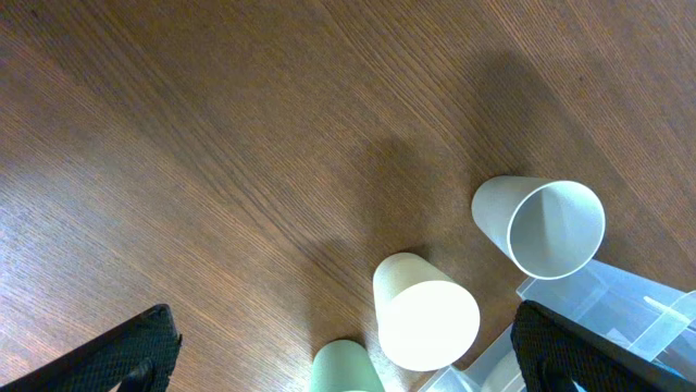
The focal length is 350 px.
The distance from the surface at (24, 24) to the surface at (535, 359) is 15.0 inches.
The distance from the camera to the surface at (287, 369) is 14.0 inches.
The distance of the surface at (287, 369) from the surface at (74, 90) is about 12.3 inches.
